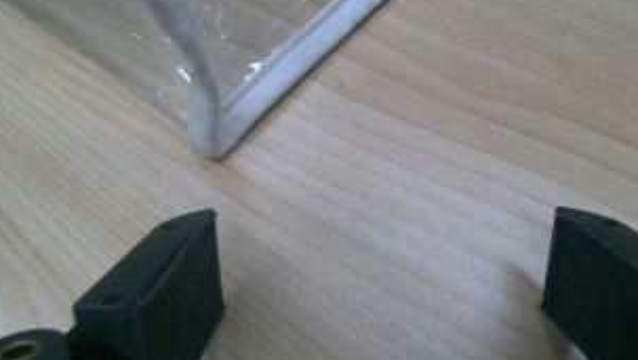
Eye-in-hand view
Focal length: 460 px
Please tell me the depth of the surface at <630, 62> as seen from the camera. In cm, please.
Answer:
14.1 cm
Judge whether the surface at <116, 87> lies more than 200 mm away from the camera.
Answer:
no
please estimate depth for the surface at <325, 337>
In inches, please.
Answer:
4.0 in
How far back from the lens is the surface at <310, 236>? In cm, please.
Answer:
11.5 cm
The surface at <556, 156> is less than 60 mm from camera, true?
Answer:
no
